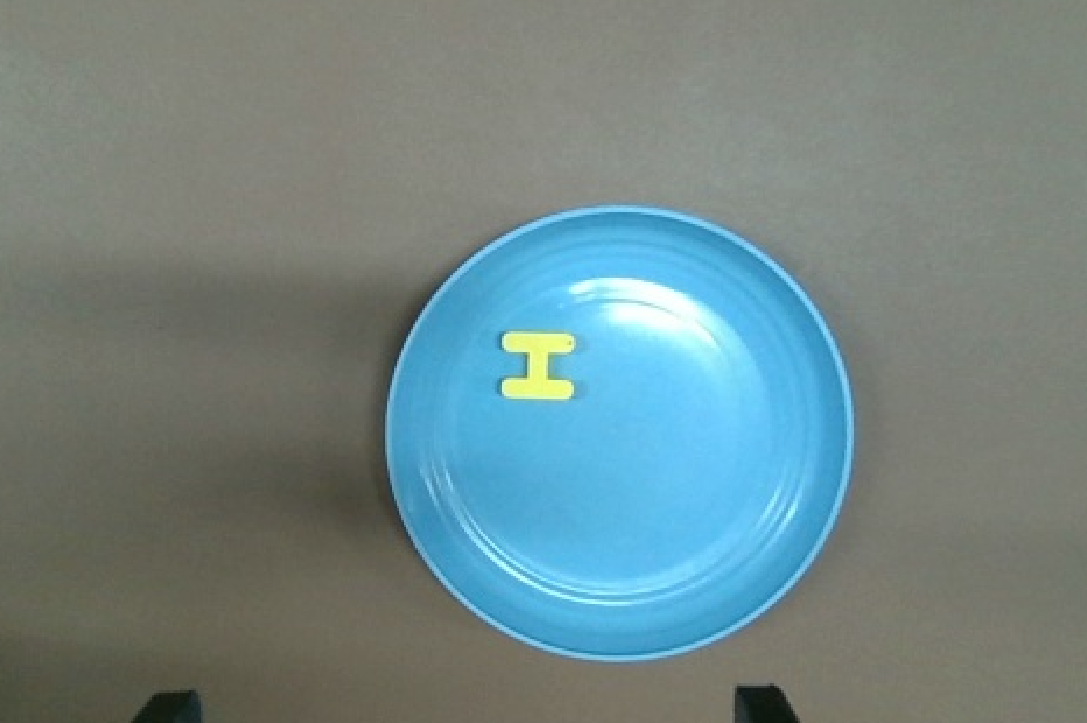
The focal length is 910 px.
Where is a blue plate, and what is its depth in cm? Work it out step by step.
Location: (621, 434)
Endpoints: (386, 432), (852, 432)
Apparent size = 852 − 386 = 466 px
Physical size ≈ 19.7 cm
Depth = focal length × physical size ÷ apparent size = 910 × 19.7 ÷ 466 = 38.5 cm
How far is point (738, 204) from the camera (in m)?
0.391
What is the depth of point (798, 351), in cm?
38.5
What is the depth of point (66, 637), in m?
0.428
